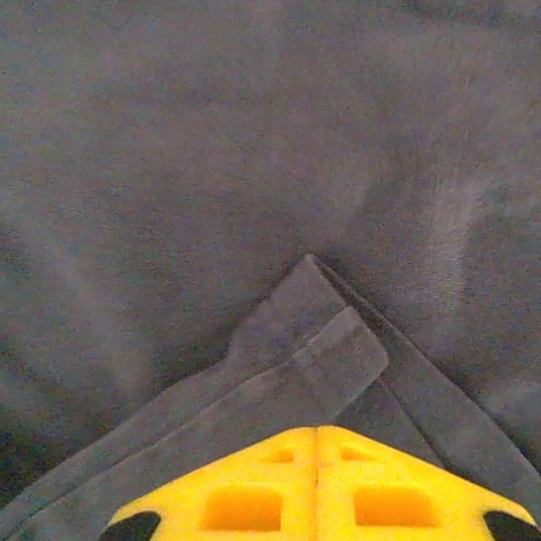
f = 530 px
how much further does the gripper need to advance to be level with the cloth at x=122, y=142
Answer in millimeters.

About 100mm.

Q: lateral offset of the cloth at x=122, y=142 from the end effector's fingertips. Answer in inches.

Left 2.5in.

